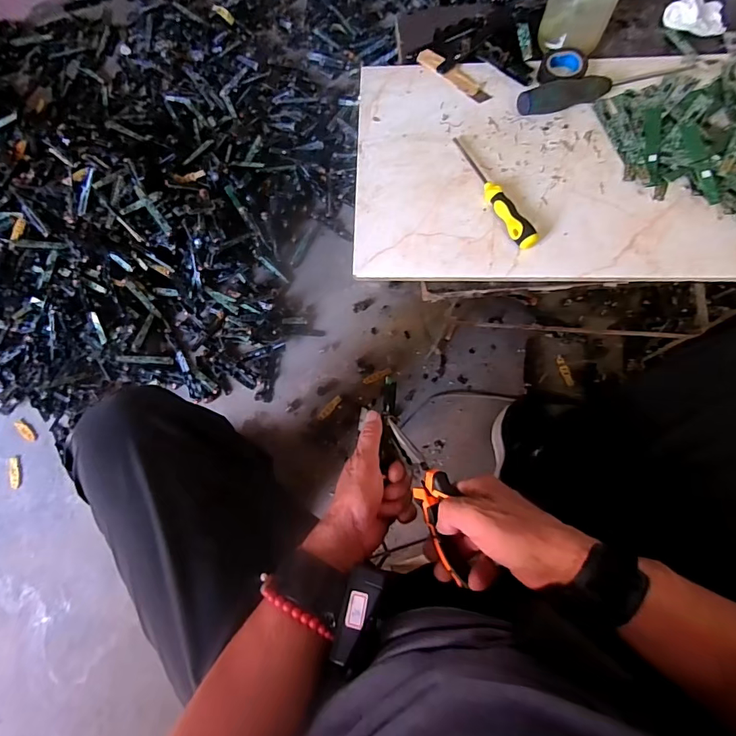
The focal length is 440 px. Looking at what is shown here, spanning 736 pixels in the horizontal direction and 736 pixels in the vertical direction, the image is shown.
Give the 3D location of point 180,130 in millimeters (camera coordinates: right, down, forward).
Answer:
(-445, -564, 992)

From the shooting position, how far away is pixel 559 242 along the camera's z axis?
0.457 m

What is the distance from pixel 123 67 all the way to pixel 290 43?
1.424ft

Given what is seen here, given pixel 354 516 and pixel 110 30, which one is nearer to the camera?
pixel 354 516

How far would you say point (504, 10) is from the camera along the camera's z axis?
53.0cm

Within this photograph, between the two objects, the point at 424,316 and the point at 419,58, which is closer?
the point at 419,58

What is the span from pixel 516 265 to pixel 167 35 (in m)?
1.176

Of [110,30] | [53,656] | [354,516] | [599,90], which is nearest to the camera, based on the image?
[354,516]

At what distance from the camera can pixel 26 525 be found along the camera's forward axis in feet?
2.669

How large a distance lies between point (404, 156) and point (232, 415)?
0.588 m

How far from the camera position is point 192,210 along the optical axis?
32.94 inches

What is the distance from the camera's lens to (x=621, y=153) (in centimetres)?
47.8

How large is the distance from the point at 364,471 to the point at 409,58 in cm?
49.7

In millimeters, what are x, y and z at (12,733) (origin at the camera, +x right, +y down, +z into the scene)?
(-578, 591, 714)

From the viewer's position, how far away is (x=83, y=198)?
78.6cm

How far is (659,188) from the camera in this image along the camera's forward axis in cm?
46.9

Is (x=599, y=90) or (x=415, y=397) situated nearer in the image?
(x=599, y=90)

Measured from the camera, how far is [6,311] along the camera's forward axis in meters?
0.813

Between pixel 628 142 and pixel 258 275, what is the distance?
0.695 m

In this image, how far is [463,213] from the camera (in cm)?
47.0

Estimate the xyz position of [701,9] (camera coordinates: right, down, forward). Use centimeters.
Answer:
(39.8, -42.9, 52.0)

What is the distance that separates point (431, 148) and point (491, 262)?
15.5cm

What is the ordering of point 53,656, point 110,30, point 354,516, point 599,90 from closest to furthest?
point 354,516, point 599,90, point 53,656, point 110,30
